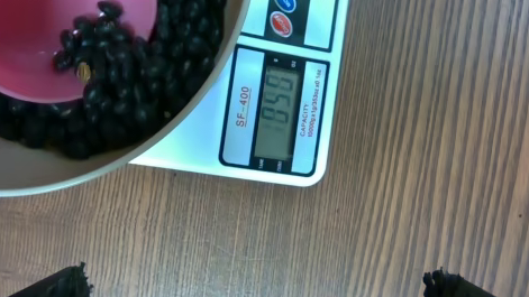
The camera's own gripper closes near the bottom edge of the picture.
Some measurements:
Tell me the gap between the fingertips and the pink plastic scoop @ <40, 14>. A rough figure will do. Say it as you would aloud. Sixteen centimetres
